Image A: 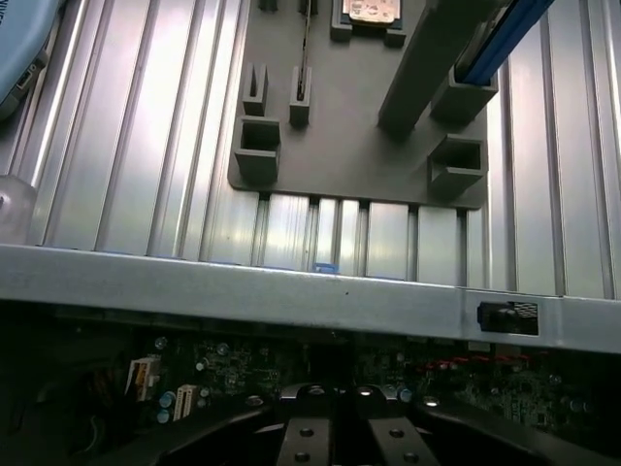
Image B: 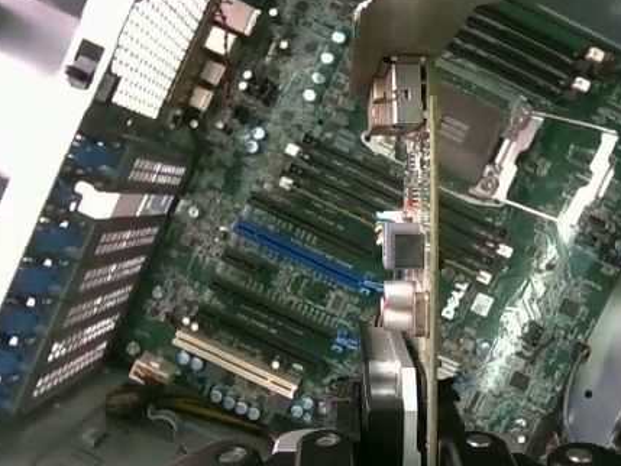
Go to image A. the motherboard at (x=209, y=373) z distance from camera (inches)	10.0
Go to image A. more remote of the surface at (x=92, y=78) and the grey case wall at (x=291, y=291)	surface at (x=92, y=78)
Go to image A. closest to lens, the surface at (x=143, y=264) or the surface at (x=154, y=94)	surface at (x=143, y=264)
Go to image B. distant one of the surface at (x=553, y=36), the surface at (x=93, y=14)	surface at (x=553, y=36)
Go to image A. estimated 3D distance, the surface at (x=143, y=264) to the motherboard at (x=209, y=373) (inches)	6.3
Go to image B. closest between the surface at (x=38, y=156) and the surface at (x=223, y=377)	surface at (x=38, y=156)
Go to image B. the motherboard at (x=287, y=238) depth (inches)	14.8
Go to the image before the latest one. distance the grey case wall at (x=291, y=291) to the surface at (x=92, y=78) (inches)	12.3
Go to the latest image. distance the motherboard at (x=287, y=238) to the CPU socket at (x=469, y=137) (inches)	5.4
